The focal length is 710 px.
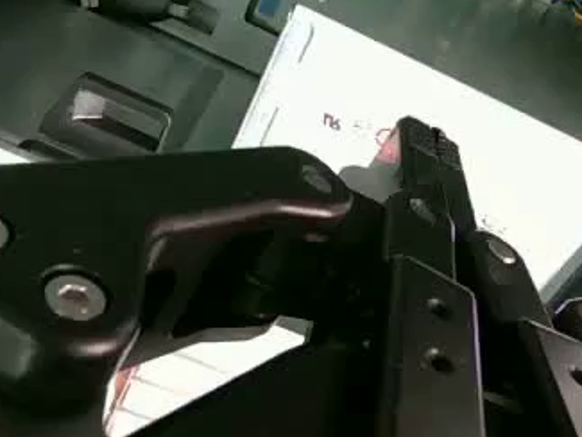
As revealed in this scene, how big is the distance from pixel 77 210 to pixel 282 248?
0.106 ft

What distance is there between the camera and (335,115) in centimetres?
21.0

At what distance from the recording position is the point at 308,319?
4.47 inches

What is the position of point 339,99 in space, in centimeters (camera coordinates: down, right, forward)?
(-3.5, 1.4, 20.7)

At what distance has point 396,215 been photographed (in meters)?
0.11

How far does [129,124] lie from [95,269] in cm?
15.4

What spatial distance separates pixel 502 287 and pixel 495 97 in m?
0.10

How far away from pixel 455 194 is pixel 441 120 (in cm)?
7.4

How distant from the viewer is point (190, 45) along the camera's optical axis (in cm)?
36.5

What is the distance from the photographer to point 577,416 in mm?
82

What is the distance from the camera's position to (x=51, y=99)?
0.29m

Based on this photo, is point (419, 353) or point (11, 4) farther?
point (11, 4)

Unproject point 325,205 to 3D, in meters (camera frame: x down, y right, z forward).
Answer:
(-0.002, 0.006, 0.111)

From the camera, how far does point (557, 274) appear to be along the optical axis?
230 millimetres

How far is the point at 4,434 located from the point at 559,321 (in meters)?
0.09

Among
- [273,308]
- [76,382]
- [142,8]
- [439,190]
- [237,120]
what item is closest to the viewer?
[76,382]

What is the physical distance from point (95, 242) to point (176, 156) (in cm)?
2.5

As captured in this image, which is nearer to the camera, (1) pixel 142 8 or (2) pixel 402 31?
(2) pixel 402 31

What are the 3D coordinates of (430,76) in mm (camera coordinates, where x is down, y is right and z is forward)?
(-41, 40, 198)

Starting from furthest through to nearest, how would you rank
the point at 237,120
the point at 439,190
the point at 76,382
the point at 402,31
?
the point at 237,120, the point at 402,31, the point at 439,190, the point at 76,382

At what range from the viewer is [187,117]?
31.4cm

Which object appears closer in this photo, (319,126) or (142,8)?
(319,126)

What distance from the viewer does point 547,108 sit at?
8.33 inches
